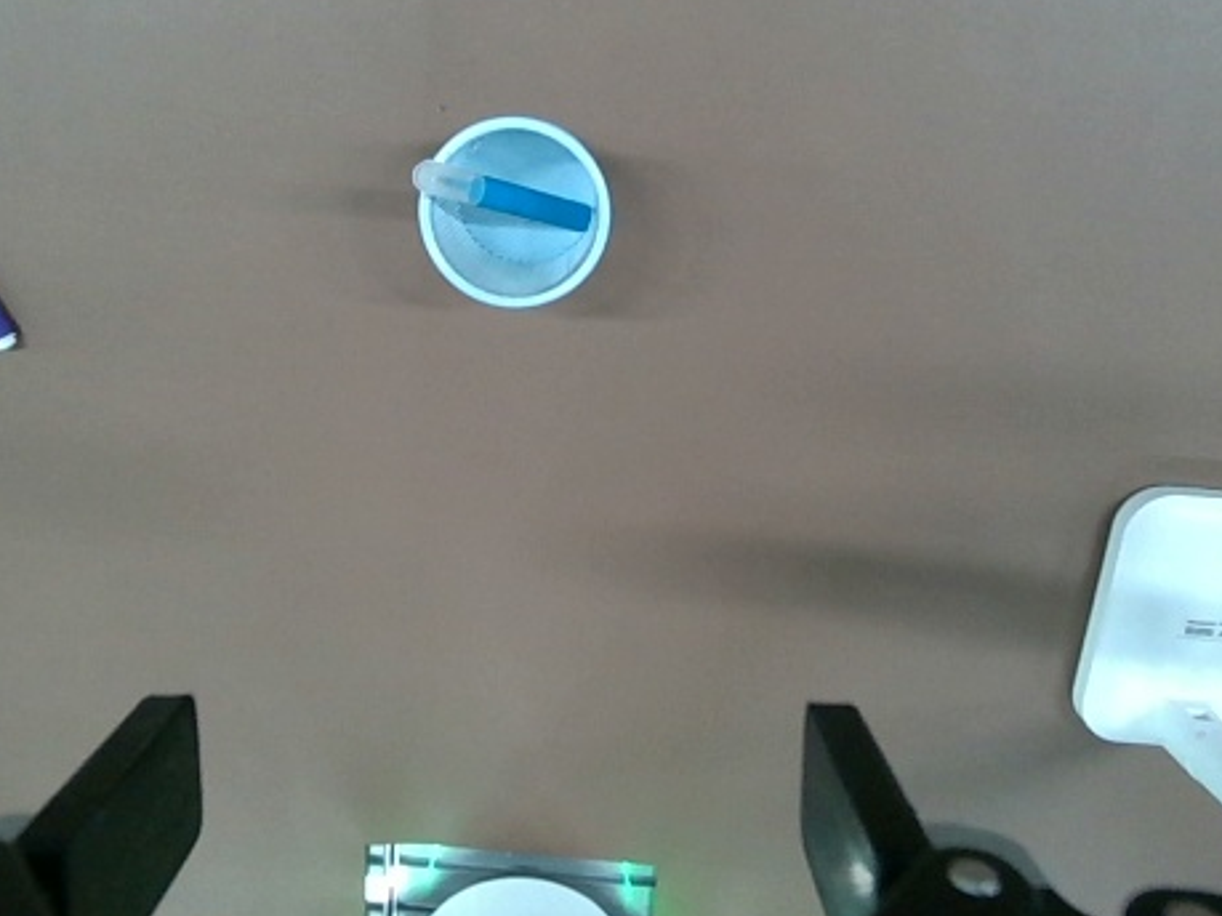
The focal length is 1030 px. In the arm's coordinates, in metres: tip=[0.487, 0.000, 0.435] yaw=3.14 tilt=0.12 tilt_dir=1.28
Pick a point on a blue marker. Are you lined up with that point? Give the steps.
Blue marker: pixel (445, 182)
Going straight down, the gripper lands at: (578, 279)
Error right in the picture ~ -0.058 m
Error up in the picture ~ 0.063 m
Picture right, in the arm's axes = (cos(yaw), sin(yaw)) = (cos(3.14), sin(3.14)) = (-1.000, 0.002)
Picture up, in the arm's axes = (-sin(yaw), cos(yaw)) = (-0.002, -1.000)
Move = error right * picture right + error up * picture up = -0.058 * (-1.000, 0.002) + 0.063 * (-0.002, -1.000) = (0.058, -0.063) m
New position = tip + move = (0.487, 0.000) + (0.058, -0.063) = (0.545, -0.063) m
Distance to move = sqrt(0.058**2 + (-0.063)**2) = 0.086 m
Lined up (within 0.02 m)? 0.086 >= 0.02, so no
